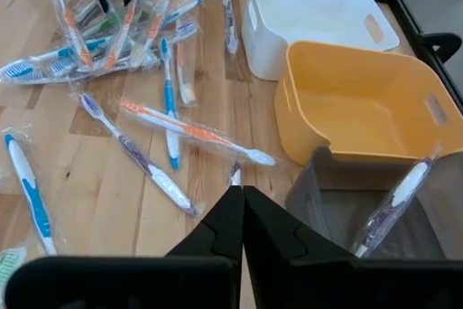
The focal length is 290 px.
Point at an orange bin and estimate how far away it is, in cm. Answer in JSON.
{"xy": [364, 102], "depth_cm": 42.7}
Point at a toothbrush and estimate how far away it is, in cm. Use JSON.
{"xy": [157, 174], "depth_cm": 30.3}
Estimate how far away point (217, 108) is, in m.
0.375
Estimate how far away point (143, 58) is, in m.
0.371
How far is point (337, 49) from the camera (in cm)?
36.2
